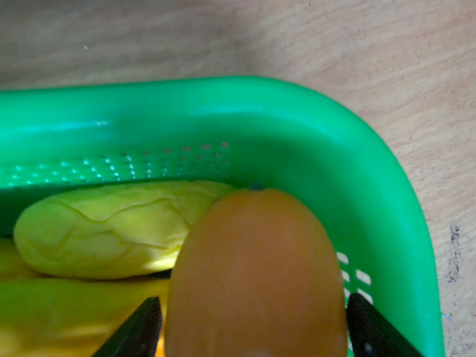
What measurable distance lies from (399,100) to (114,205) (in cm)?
20.5

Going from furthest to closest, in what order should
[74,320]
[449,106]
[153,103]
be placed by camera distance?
1. [449,106]
2. [74,320]
3. [153,103]

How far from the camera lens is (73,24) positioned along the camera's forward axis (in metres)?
0.159

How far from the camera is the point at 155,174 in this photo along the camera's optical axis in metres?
0.115

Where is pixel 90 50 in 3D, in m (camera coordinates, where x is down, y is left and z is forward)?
(-0.079, 0.098, 0.160)

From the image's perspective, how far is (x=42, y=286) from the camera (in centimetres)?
10.4

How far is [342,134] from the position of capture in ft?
0.271

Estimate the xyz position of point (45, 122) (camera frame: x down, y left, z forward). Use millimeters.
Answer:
(-16, 58, 74)

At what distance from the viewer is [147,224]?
0.110 meters

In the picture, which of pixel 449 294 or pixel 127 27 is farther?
pixel 449 294

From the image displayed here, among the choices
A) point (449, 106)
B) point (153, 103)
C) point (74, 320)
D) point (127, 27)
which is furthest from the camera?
point (449, 106)

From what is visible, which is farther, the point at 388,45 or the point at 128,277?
the point at 388,45

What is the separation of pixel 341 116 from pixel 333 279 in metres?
0.055

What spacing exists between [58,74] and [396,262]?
21.1cm

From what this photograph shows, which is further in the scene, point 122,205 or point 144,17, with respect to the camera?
point 144,17

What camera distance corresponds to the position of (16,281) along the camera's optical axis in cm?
10.6

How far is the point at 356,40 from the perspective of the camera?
17.5 centimetres

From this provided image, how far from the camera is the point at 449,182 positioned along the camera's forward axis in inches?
7.16

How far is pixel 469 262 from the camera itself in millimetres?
183

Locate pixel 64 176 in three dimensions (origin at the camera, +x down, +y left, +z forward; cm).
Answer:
(-0.1, 7.4, 10.5)

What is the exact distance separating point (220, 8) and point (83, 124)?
0.451 ft

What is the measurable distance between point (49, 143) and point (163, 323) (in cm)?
7.6

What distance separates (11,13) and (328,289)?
23.5cm
